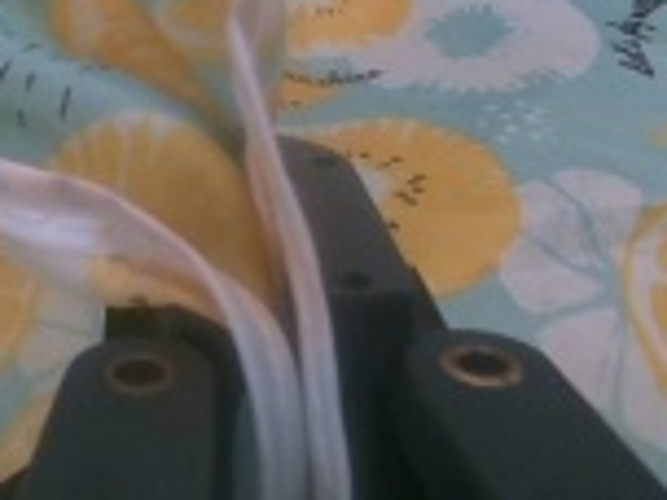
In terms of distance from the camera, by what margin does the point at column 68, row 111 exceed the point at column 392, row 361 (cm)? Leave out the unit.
3.3

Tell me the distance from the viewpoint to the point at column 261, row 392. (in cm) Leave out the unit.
8.5

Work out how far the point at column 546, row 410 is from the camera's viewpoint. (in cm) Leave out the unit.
7.5

